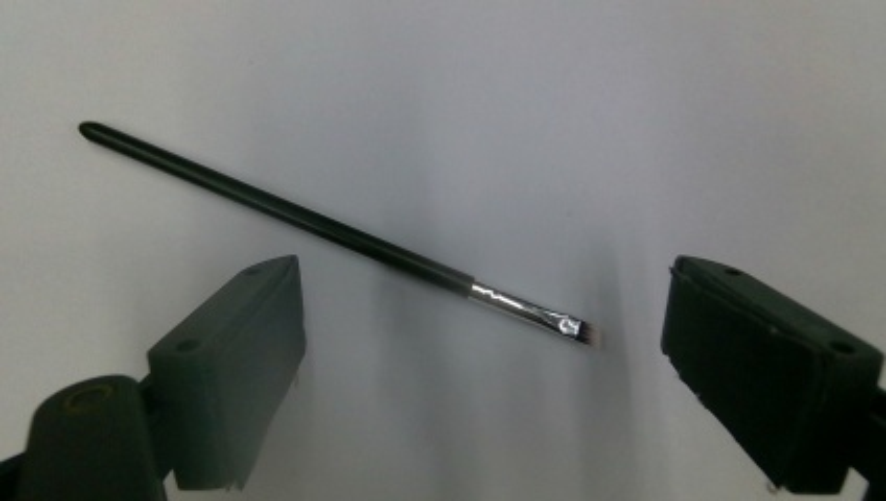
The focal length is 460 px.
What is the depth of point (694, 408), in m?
0.123
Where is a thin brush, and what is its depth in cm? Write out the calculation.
Location: (143, 151)
Endpoints: (79, 127), (600, 339)
Size in pixels = √((600 - 79)² + (339 - 127)²) = 562 px
Real size ≈ 15.4 cm
Distance = focal length · real size / size in pixels = 460 · 15.4 / 562 = 12.6 cm
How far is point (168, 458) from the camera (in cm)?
6.3
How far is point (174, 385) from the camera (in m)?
0.060
